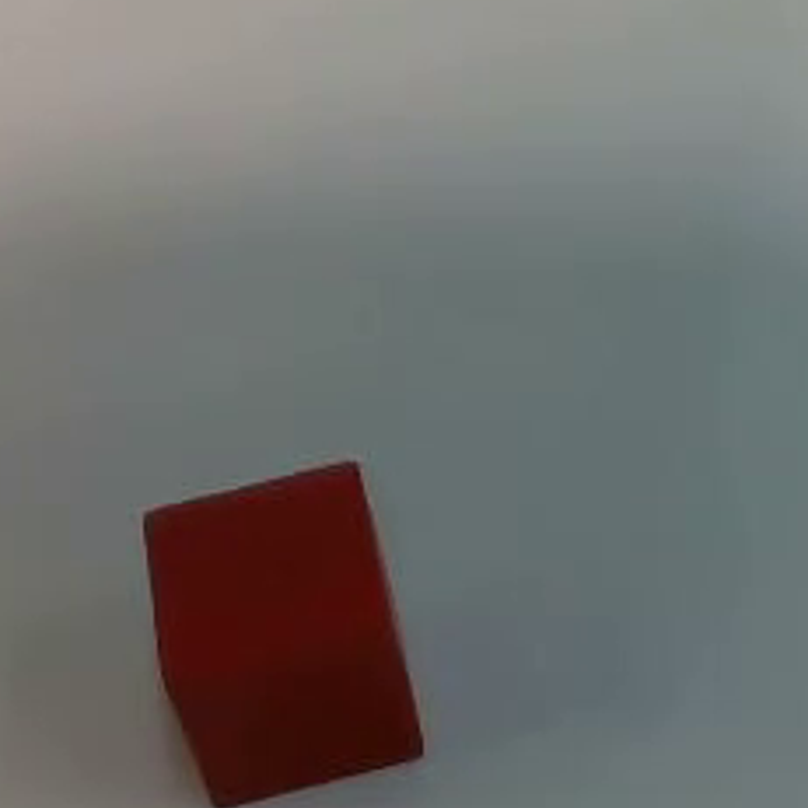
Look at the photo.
The breadth of the cube near (281, 631) is about 49 mm.
Along the camera's viewing axis, the cube near (281, 631) is 445 mm out.
